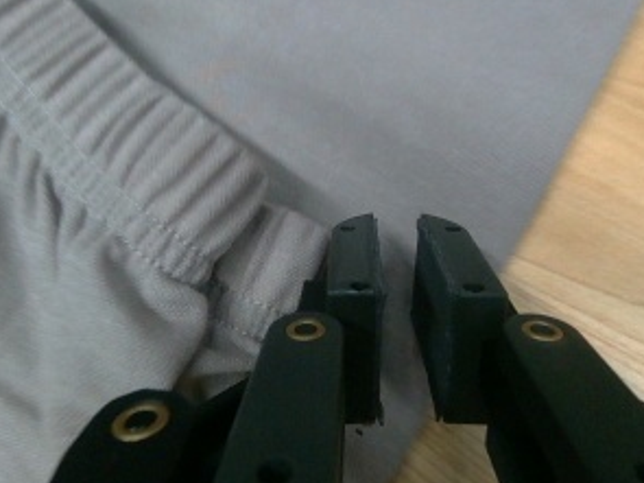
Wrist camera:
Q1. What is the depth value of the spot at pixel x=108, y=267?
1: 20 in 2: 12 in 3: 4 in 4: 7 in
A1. 3: 4 in

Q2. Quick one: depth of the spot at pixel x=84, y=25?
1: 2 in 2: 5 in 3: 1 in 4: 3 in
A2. 2: 5 in

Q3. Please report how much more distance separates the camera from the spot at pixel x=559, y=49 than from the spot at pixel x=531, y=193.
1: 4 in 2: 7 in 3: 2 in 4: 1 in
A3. 4: 1 in

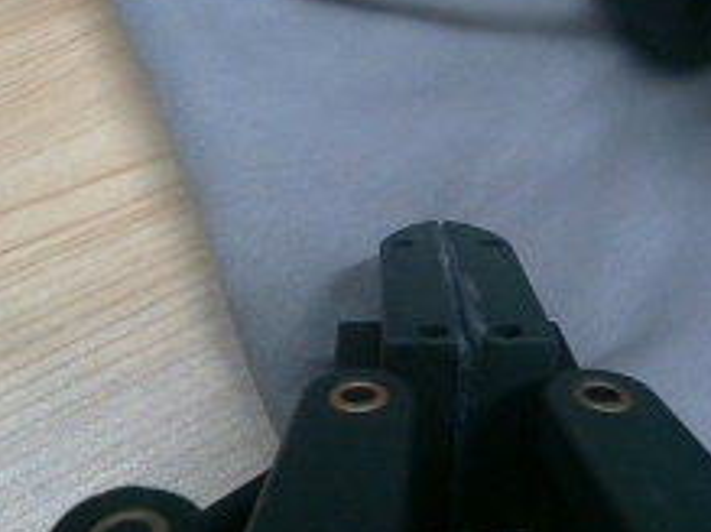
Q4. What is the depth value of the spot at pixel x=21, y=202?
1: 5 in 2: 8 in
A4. 1: 5 in

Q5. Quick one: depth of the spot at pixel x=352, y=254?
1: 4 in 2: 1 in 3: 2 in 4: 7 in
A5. 1: 4 in

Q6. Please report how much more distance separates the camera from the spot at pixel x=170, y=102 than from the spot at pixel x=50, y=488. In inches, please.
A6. 1 in

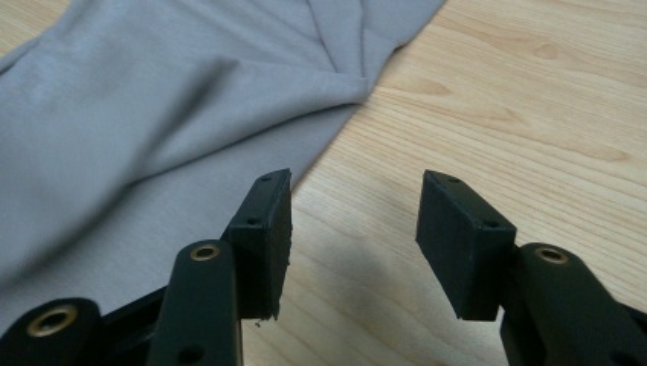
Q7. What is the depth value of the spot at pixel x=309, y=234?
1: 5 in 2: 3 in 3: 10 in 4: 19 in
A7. 1: 5 in

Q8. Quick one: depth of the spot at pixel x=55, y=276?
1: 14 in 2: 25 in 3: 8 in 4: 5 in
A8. 4: 5 in

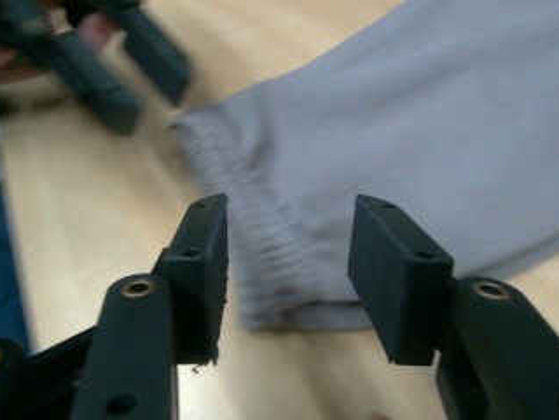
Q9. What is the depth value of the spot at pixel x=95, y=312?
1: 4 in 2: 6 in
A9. 2: 6 in

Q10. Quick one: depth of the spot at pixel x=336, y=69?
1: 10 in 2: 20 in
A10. 1: 10 in

